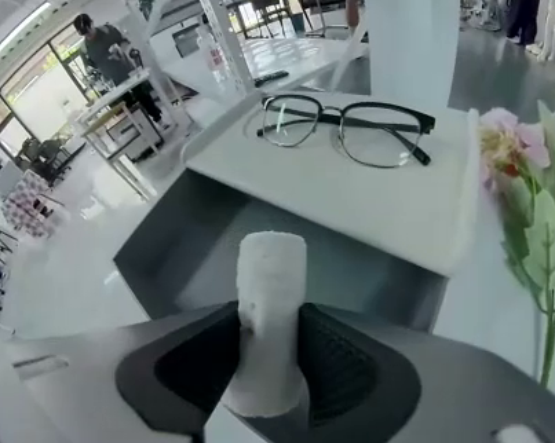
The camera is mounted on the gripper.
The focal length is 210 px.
Where in the image can you see the small white cylinder?
(267, 319)
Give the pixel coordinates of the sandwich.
not visible
The spot at (171, 172) — depth? No need to be exact. Write numbers in words.
one hundred sixty-eight centimetres
